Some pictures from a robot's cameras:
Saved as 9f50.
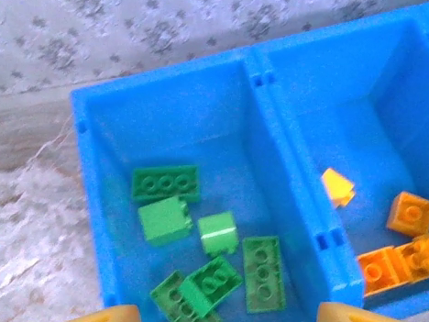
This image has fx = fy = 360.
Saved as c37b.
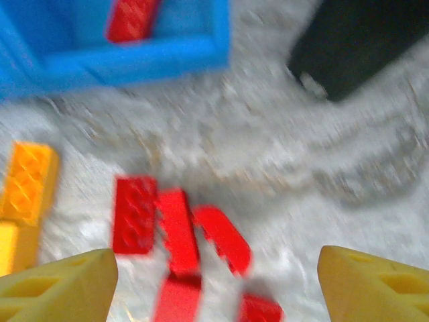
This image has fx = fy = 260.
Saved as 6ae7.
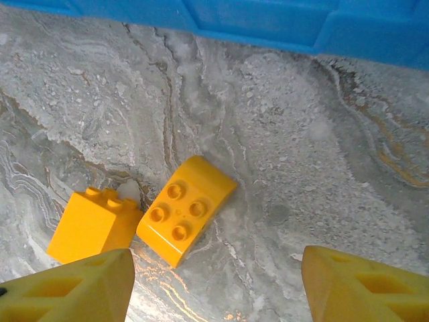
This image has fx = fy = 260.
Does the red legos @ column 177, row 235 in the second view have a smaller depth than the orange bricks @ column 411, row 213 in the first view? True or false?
True.
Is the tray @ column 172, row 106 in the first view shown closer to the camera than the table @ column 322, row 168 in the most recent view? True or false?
False.
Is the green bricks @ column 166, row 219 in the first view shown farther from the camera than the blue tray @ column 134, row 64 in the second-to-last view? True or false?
True.
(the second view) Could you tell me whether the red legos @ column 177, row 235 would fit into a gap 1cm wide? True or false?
False.
